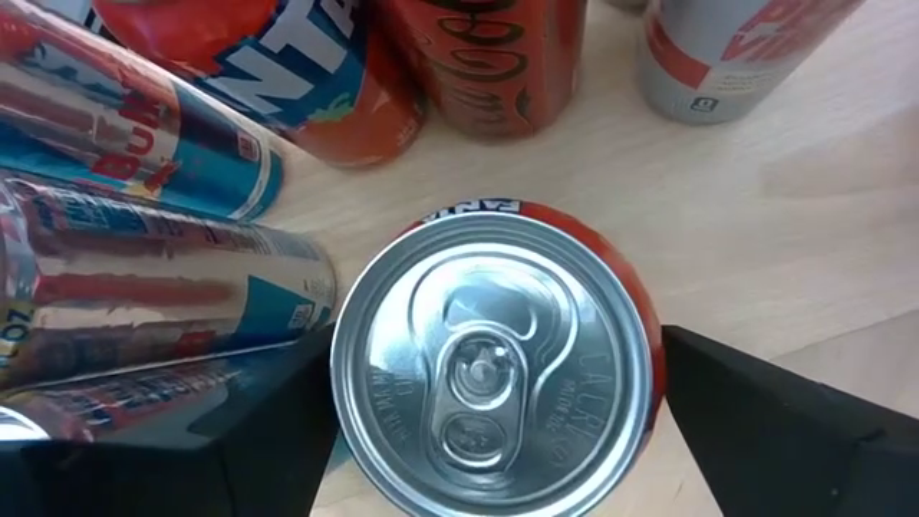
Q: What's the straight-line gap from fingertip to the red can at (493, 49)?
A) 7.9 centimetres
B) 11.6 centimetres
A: A
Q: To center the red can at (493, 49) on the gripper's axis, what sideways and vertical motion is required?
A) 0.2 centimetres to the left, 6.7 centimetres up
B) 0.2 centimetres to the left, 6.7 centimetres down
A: A
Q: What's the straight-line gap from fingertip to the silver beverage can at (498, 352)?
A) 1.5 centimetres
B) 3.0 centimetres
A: B
